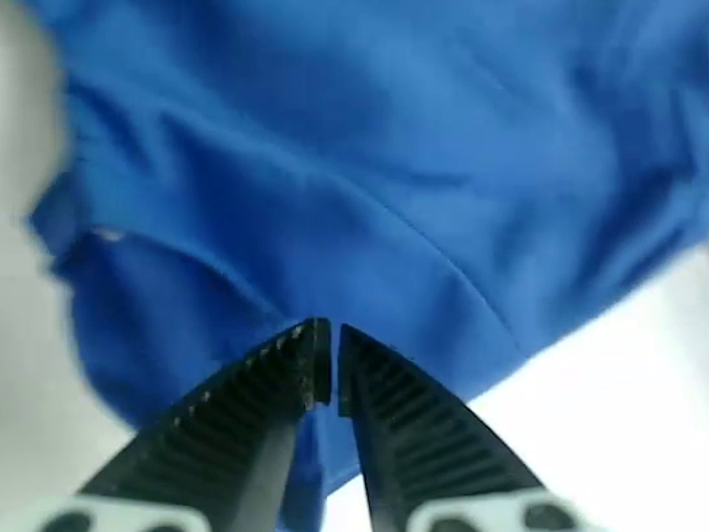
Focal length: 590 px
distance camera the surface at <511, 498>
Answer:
Around 0.079m.
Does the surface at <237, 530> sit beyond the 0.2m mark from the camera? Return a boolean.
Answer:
False
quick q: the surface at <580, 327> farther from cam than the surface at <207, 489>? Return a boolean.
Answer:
True
